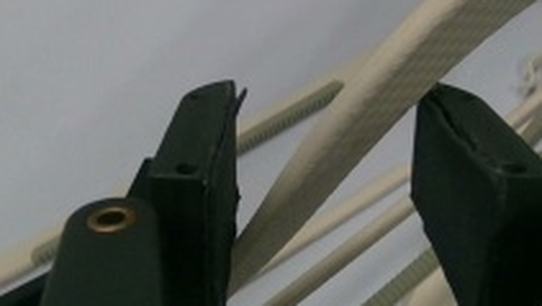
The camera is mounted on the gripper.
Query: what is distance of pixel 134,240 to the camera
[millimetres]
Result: 68 mm.
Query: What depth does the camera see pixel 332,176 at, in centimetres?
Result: It's roughly 10.1 cm from the lens.
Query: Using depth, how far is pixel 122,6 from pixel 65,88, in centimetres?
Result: Close to 6.3 cm.
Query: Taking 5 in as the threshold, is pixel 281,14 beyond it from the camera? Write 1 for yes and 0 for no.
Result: 1
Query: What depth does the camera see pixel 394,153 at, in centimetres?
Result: Its depth is about 23.7 cm.
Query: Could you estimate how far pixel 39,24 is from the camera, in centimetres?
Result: Roughly 30.2 cm from the viewpoint.
